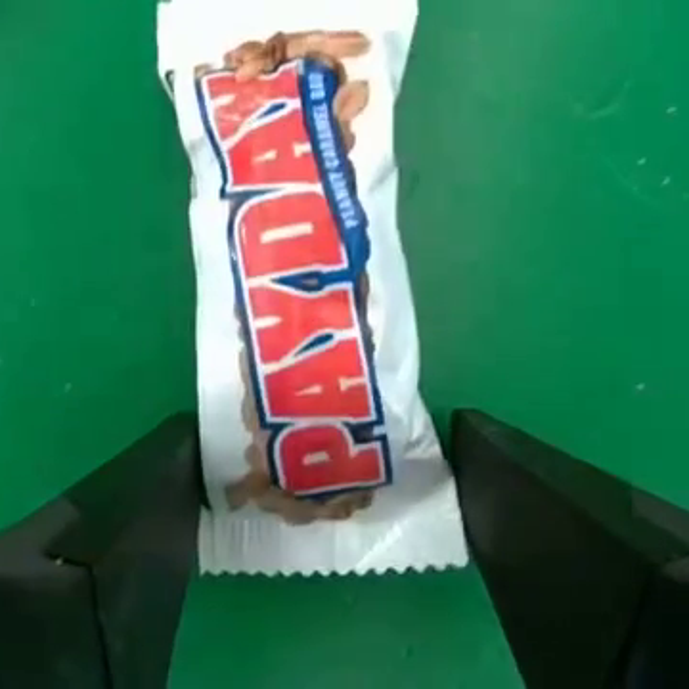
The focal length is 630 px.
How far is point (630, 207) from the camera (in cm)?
11.4
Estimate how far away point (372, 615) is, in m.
0.110
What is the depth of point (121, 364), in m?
0.111
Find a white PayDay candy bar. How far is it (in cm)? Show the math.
Location: (330, 487)
Endpoints: (197, 293), (407, 275)
Apparent size = √((407 − 197)² + (293 − 275)²) = 211 px
Actual size ≈ 3.3 cm
Distance = focal length × actual size / apparent size = 630 × 3.3 / 211 = 9.9 cm
